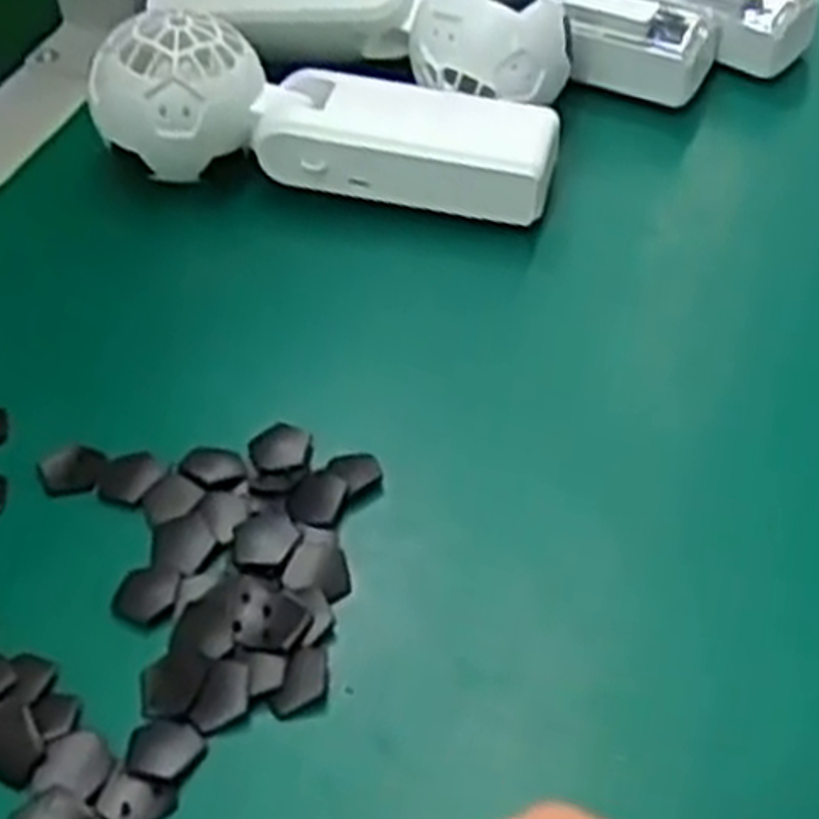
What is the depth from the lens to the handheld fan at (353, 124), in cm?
46.8
